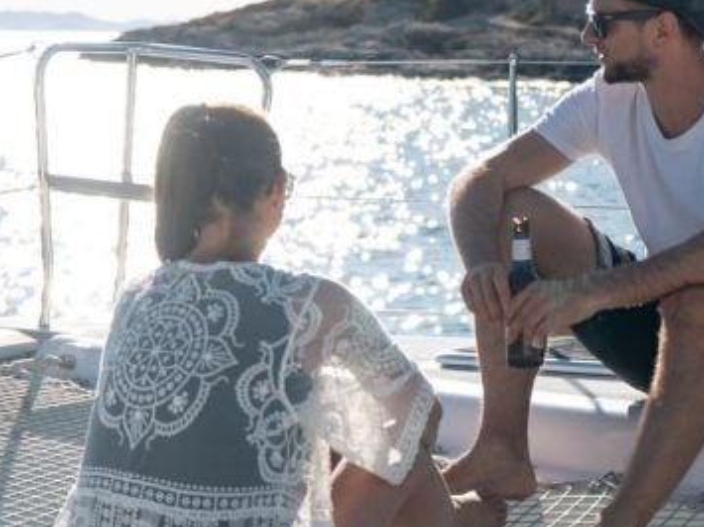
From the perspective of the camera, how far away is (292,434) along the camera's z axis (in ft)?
8.34

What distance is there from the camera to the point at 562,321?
328 centimetres

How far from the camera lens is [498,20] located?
61.6 m

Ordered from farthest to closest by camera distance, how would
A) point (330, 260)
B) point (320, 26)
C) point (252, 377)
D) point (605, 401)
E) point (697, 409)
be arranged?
point (320, 26)
point (330, 260)
point (605, 401)
point (697, 409)
point (252, 377)

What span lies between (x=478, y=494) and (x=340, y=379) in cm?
91

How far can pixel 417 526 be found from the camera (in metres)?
2.91

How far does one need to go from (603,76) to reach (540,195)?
0.21 meters

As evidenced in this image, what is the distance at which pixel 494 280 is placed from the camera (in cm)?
335

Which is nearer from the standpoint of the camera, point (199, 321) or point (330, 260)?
point (199, 321)

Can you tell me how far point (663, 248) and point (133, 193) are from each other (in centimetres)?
123

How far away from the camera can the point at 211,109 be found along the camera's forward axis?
100 inches

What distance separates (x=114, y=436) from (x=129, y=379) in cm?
7

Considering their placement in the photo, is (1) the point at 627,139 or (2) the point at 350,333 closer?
(2) the point at 350,333

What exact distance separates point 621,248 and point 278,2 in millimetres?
65089

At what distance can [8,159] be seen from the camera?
38252 mm

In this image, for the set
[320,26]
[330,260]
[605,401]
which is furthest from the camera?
[320,26]

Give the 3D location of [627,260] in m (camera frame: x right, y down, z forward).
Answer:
(0.44, 0.00, 3.56)

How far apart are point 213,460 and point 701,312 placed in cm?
98

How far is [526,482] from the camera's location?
11.5 ft

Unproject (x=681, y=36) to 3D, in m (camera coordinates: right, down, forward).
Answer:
(0.51, -0.35, 3.43)

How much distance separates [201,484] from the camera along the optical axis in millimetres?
2510

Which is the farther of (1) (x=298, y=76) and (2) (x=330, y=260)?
(1) (x=298, y=76)

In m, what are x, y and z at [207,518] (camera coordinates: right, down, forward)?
(-0.16, 0.29, 2.51)
